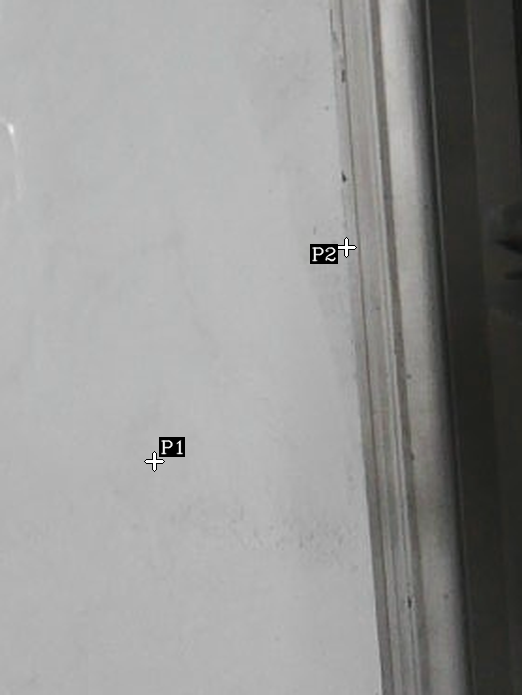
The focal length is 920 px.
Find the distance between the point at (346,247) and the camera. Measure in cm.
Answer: 20.4 centimetres
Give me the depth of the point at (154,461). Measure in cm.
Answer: 21.8 centimetres
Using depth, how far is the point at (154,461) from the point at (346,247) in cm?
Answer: 6.6 centimetres
